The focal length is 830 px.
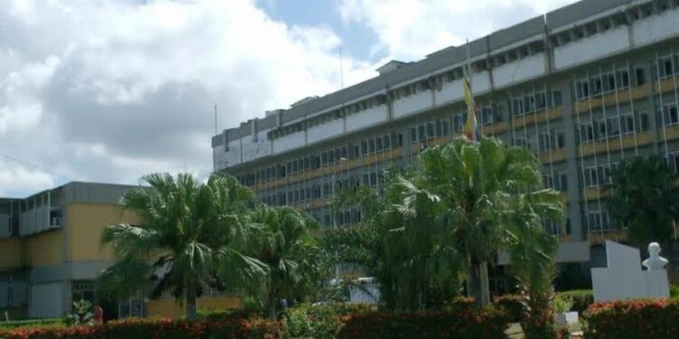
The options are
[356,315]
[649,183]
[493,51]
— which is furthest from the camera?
[493,51]

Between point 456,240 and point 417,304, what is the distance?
2507mm

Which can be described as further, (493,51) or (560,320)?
(493,51)

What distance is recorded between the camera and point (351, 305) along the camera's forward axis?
29.1m

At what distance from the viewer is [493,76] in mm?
64625

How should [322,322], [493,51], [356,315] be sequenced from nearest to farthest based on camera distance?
[356,315], [322,322], [493,51]

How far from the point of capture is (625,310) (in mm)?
19062

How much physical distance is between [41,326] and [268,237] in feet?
30.9

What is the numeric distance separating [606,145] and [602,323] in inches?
1604

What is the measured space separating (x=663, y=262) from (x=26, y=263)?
4431 cm

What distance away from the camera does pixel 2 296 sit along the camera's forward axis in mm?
55031

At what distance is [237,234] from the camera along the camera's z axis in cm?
2575

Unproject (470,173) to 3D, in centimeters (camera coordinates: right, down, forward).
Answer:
(372, 10, 2359)

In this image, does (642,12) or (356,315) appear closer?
(356,315)

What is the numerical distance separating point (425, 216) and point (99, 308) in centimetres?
1950

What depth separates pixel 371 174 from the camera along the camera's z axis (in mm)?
77875

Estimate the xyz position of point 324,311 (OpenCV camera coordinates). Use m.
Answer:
(-0.51, 4.86, 28.39)

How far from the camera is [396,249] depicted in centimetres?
2383

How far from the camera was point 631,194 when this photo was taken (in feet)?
167

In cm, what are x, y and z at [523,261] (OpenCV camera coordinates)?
(508, 255, 2288)

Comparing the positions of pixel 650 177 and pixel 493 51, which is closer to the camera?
pixel 650 177

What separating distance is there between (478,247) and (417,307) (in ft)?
10.2

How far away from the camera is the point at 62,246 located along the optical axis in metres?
50.2
